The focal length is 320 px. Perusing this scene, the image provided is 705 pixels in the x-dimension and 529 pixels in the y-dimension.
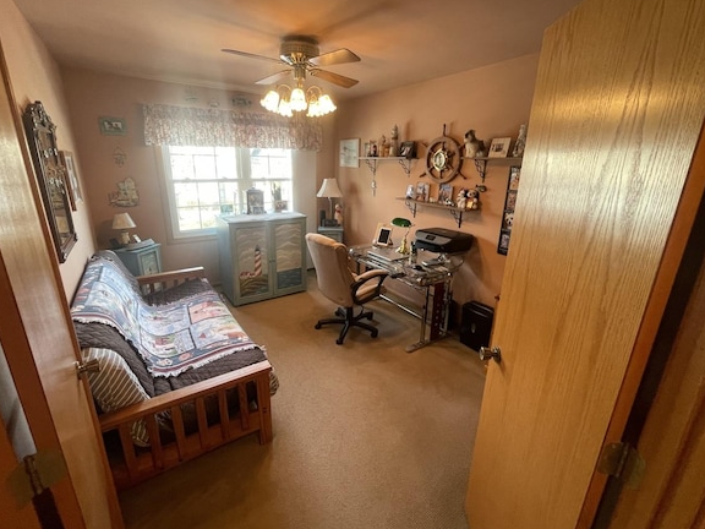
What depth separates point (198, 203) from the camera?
3719 mm

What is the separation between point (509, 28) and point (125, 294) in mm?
2971

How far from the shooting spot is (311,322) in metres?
3.29

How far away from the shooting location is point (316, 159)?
4279 mm

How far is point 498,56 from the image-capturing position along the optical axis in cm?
236

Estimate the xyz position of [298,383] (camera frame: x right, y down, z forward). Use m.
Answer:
(-0.40, 0.88, 2.40)

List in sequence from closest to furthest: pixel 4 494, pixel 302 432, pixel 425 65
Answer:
pixel 4 494 < pixel 302 432 < pixel 425 65

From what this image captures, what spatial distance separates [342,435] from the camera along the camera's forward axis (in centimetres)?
198

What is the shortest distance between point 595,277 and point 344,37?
6.67ft

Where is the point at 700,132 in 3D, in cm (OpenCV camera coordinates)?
(55, -21, 51)

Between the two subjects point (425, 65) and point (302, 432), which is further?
point (425, 65)

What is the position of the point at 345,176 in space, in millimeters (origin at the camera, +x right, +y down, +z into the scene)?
(-93, -1193, 4338)

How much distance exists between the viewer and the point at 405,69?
8.82 ft

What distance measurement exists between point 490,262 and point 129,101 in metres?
3.71

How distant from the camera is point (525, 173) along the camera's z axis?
1.04m

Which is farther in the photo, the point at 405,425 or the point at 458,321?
the point at 458,321

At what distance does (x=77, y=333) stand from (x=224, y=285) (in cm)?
246

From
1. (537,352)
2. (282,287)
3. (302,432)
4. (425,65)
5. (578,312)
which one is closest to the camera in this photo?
(578,312)

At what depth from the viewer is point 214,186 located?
3770mm

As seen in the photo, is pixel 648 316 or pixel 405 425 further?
pixel 405 425

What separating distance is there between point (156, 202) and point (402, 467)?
11.1 feet

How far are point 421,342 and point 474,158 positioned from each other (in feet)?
5.39

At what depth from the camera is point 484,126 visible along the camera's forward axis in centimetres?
267
